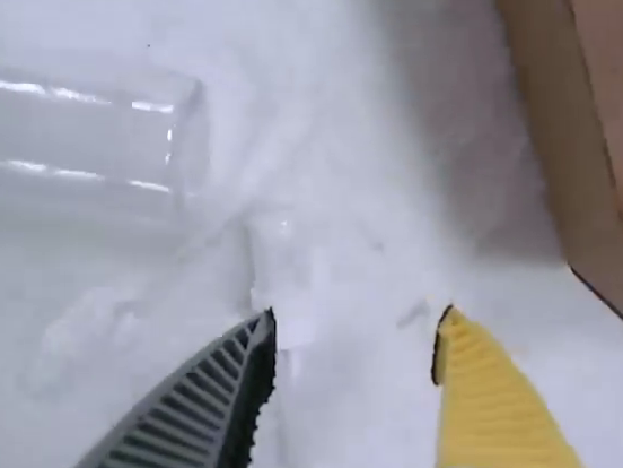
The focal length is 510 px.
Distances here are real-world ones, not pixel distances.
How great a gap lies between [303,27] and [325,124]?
29 mm

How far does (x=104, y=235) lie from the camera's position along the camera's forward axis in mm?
175

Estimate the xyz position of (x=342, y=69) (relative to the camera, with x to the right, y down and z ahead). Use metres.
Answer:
(0.010, -0.050, 0.157)

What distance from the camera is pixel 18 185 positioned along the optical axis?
0.561 ft

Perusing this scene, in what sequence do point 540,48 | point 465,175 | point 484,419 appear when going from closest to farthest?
point 484,419
point 540,48
point 465,175

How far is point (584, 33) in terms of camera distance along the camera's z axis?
5.96 inches

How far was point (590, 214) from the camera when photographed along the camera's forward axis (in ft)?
0.438

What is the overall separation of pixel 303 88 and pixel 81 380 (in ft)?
0.446

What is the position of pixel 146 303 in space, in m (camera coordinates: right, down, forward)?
(-0.059, 0.025, 0.183)

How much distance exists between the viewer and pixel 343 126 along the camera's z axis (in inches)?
6.39

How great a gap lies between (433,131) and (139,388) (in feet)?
0.467

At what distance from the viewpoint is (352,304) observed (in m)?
0.180

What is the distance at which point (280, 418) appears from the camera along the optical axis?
0.645 ft

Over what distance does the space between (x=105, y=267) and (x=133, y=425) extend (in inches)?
3.96

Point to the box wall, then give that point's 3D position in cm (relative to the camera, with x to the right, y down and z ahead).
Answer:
(585,145), at (6.5, -2.1, 12.2)

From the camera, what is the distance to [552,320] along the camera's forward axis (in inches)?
7.09

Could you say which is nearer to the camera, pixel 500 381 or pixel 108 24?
pixel 500 381

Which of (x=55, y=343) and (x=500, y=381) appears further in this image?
(x=55, y=343)
